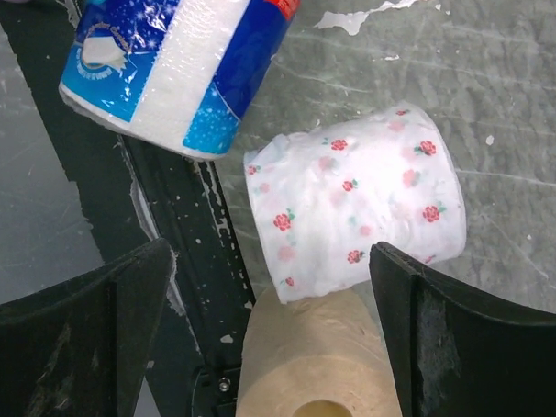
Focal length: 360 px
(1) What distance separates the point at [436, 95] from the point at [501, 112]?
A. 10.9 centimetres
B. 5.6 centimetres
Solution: B.
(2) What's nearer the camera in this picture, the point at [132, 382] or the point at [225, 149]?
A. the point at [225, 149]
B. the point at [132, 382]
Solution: B.
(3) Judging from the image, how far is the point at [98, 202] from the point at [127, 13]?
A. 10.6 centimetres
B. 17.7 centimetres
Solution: B.
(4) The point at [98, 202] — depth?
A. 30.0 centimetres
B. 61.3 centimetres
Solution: A.
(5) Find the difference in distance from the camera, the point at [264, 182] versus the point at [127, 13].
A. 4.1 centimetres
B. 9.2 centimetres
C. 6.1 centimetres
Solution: A.
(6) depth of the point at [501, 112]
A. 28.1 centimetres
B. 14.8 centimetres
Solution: A.
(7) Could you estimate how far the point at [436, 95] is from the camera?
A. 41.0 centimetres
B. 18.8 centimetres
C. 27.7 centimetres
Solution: C.
